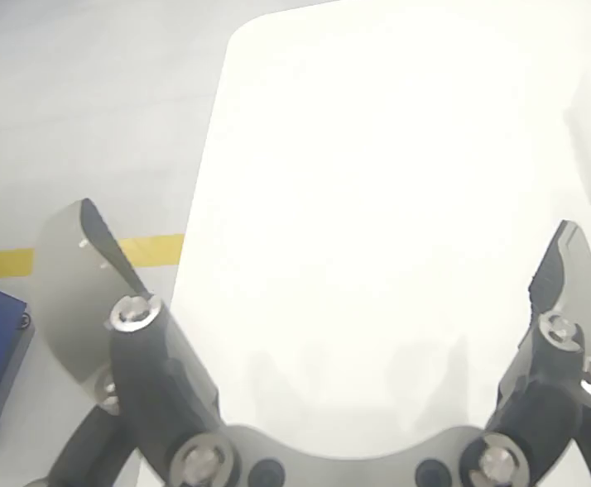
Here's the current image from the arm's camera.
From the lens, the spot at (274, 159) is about 382 mm away.
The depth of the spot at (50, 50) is 2314 mm.
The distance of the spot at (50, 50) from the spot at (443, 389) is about 2811 mm.
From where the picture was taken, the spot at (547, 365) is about 77 mm away.
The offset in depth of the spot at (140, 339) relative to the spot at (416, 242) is -207 mm.
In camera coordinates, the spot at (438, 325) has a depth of 261 mm.
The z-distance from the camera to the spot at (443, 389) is 242 mm.
